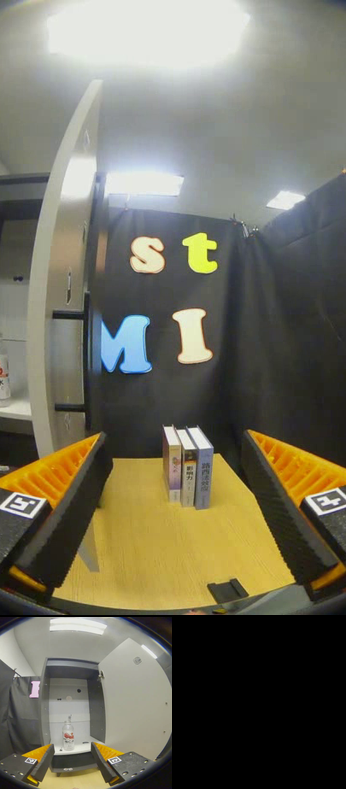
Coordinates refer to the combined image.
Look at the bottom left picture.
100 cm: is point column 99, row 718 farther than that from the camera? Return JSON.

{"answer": false}

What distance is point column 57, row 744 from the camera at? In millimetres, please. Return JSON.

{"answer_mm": 438}

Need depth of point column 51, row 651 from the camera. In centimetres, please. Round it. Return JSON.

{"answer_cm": 175}

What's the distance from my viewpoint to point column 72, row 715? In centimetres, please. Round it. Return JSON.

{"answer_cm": 65}

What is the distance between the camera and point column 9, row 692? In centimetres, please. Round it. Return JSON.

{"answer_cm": 71}

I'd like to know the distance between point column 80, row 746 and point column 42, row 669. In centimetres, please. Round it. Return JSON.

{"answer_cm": 59}

